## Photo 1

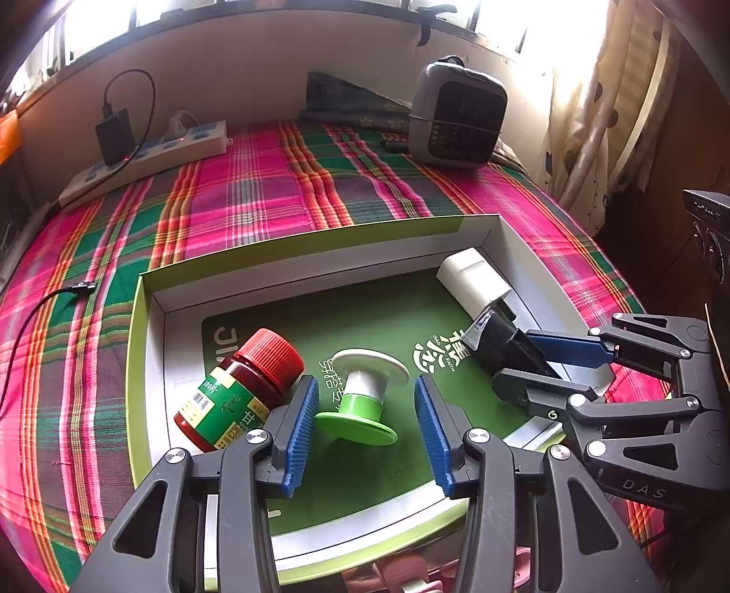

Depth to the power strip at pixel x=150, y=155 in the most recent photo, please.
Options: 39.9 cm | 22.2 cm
22.2 cm

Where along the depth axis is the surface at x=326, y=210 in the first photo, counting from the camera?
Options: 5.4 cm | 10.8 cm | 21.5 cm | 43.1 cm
21.5 cm

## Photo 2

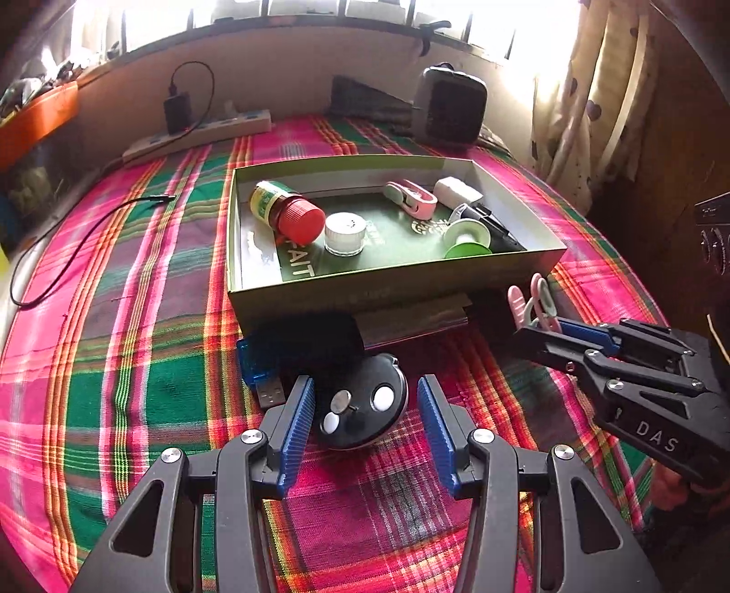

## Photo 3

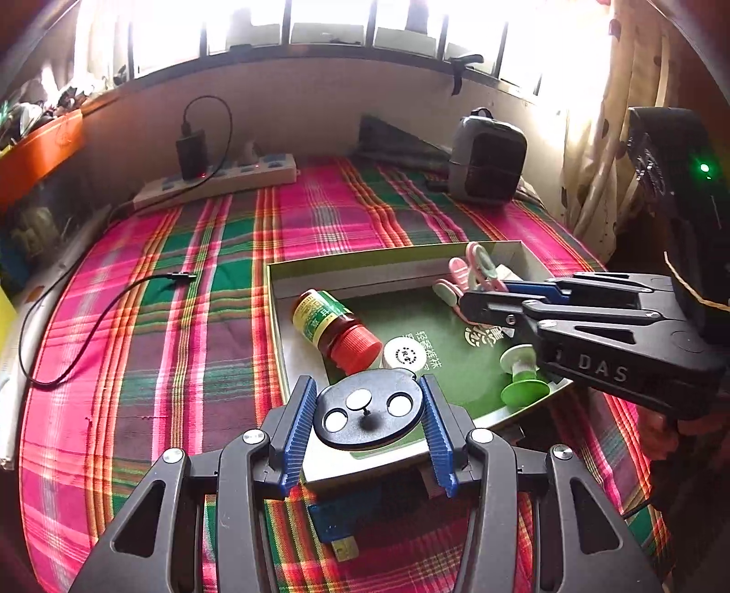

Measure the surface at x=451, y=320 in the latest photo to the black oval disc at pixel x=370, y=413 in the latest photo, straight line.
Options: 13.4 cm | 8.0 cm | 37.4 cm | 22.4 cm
13.4 cm

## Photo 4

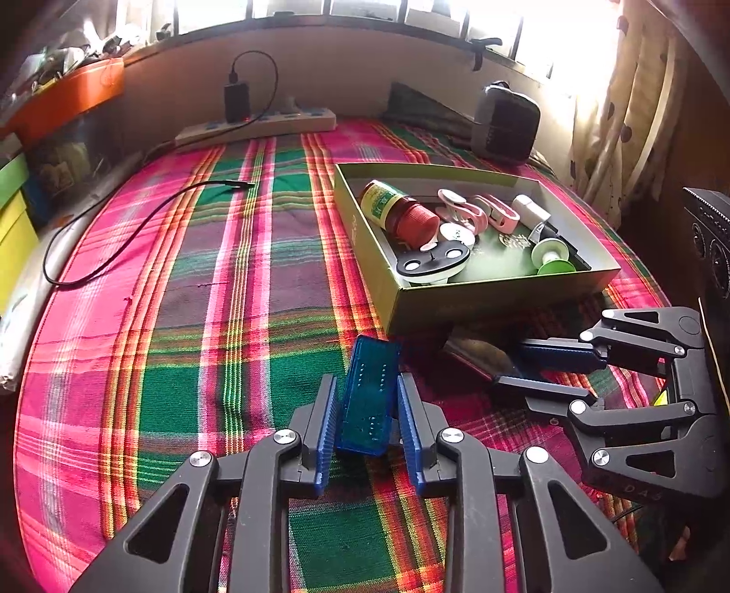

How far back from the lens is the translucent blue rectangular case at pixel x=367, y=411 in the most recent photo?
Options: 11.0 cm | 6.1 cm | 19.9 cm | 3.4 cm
11.0 cm

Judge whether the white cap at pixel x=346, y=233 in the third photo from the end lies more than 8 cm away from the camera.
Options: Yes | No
Yes

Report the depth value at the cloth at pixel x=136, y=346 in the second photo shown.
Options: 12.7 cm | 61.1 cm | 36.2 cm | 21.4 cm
12.7 cm

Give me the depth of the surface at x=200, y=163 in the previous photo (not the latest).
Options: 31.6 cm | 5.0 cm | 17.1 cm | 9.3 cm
31.6 cm

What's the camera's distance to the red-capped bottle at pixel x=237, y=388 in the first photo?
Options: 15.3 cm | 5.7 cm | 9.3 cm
9.3 cm

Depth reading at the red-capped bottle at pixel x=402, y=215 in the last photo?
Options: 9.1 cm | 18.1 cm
18.1 cm

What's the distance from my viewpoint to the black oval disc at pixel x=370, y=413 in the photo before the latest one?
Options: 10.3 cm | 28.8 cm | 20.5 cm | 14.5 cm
10.3 cm

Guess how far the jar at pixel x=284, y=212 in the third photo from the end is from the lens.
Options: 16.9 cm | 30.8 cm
16.9 cm

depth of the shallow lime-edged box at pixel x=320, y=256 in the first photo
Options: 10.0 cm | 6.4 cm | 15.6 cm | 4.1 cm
15.6 cm

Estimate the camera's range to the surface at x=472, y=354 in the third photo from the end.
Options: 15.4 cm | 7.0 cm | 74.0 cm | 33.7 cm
15.4 cm

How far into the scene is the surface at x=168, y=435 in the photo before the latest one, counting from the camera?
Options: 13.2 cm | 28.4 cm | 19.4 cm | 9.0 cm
13.2 cm

